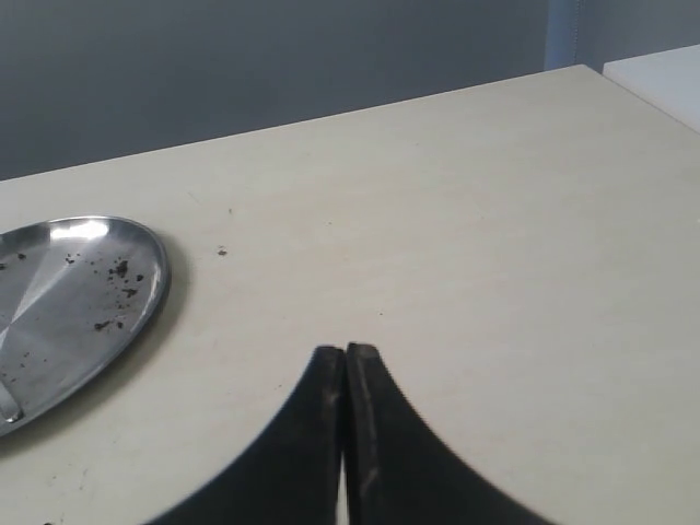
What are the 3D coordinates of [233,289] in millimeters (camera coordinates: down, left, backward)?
(40, 92, -428)

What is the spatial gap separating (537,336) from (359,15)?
2.011ft

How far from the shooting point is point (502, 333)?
35.0 cm

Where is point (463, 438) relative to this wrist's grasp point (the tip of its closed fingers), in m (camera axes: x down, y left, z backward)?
(0.077, -0.063, -0.175)

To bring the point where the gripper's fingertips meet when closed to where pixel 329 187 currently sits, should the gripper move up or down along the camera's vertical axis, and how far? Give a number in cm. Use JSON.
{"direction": "up", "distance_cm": 8.3}

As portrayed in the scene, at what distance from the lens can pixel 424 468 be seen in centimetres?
7.1

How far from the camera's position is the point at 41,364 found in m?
0.391

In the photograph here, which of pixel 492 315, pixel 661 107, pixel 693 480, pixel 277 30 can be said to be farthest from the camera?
pixel 277 30

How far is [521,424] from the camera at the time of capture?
0.973ft

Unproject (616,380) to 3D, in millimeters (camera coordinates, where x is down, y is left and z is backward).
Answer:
(80, -152, -310)

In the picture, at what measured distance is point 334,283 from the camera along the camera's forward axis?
414 millimetres

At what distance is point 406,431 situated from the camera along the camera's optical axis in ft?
0.266

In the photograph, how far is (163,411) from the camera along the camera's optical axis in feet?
1.124

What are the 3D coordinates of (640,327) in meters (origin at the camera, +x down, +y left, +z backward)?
(0.055, -0.180, -0.336)

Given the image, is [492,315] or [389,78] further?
[389,78]

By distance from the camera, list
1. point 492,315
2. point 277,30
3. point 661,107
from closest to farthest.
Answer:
point 492,315
point 661,107
point 277,30

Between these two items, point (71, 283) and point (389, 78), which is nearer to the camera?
point (71, 283)

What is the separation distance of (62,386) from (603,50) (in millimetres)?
772

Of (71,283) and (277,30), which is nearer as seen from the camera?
(71,283)

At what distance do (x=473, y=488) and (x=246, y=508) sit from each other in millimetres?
27

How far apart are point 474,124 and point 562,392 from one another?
0.353 m

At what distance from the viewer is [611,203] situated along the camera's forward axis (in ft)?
1.438

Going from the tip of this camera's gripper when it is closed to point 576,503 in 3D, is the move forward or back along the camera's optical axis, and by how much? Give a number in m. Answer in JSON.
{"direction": "forward", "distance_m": 0.139}

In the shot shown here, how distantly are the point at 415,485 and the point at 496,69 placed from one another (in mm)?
878

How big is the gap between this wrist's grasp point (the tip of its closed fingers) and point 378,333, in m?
0.249

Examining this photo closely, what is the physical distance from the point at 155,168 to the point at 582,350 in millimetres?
492

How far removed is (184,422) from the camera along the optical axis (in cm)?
33.3
